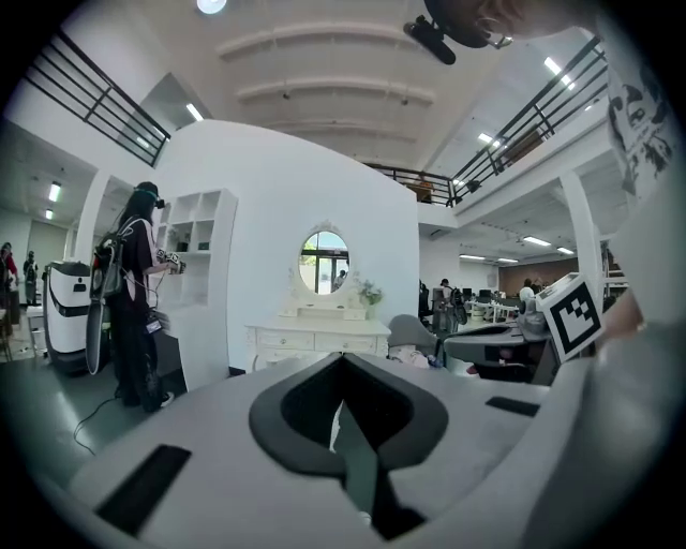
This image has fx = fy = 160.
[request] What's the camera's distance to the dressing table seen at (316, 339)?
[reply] That's 1.01m.
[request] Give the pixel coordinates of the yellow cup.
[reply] I don't see a yellow cup.
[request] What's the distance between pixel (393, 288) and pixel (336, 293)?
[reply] Looks like 0.54m.
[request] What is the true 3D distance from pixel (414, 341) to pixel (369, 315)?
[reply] Roughly 0.48m in a straight line.
